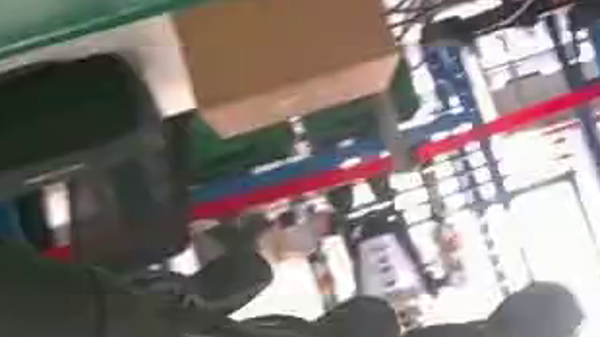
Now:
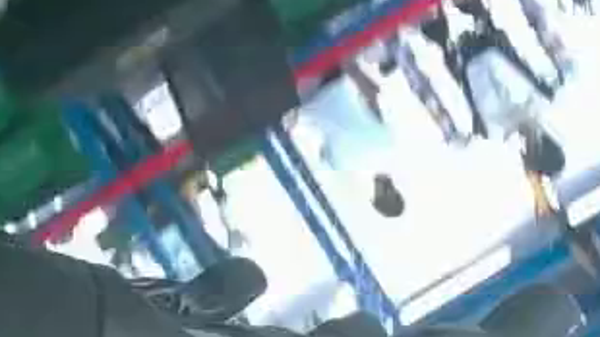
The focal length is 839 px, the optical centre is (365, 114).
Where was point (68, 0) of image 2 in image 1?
[1, 114]
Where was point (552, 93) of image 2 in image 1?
[436, 287]
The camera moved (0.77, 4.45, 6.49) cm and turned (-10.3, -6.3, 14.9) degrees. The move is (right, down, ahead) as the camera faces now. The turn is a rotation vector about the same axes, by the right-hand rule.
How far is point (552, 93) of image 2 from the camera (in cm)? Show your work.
Same point in image 1: (436, 287)
Lens distortion: small
Without the rotation = (436, 287) rotated by (10.3, 6.3, -14.9) degrees = (550, 101)
Disparity in y = 101 − 93 = 8 px, too small to triangulate
Estimated depth ≈ 339.8 cm
